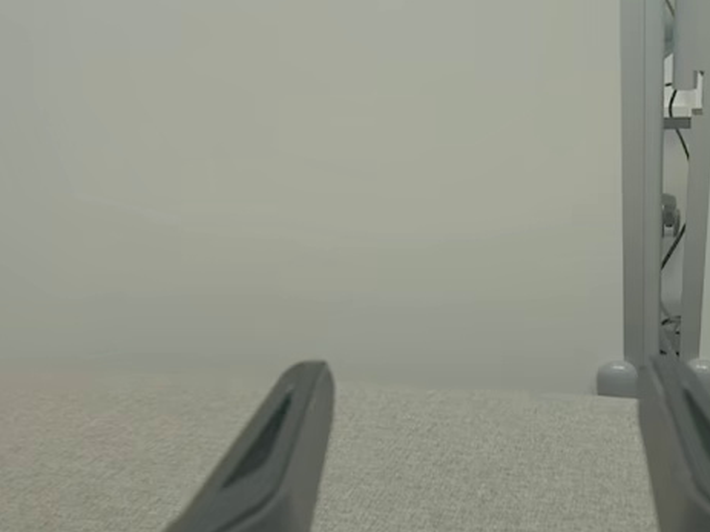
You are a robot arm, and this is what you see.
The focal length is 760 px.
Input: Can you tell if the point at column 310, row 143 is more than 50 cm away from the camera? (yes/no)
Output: Yes.
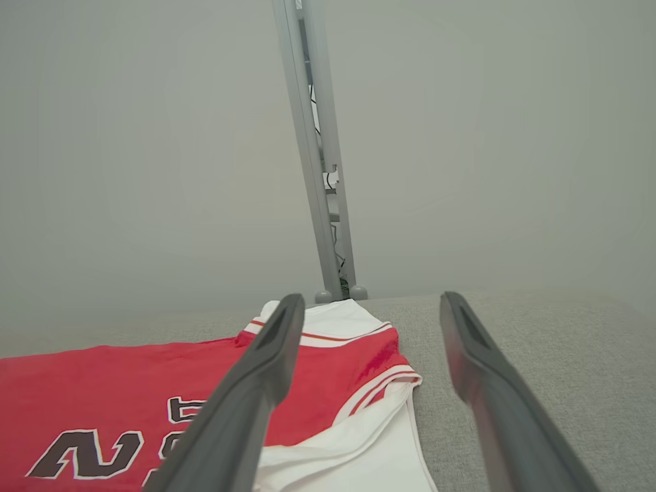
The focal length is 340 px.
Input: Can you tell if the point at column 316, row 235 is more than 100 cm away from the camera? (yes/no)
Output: No.
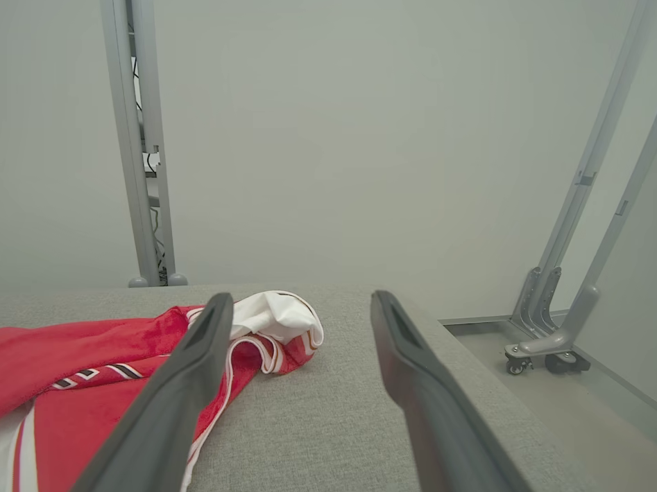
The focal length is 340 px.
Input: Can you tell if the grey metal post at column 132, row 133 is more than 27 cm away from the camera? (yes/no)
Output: Yes.
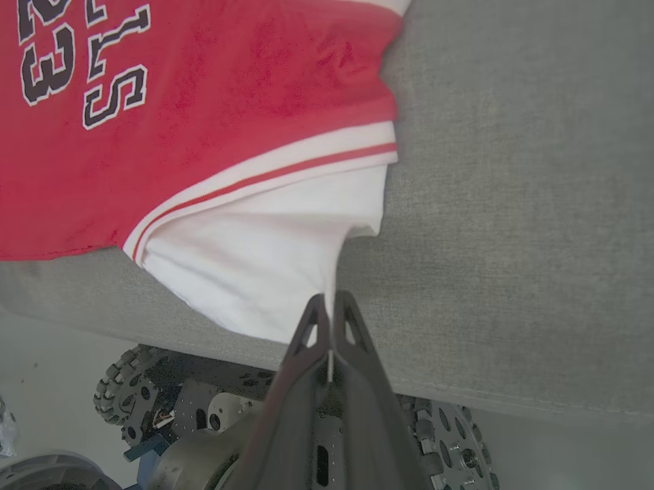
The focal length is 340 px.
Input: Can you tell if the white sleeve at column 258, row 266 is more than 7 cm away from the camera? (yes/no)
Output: Yes.
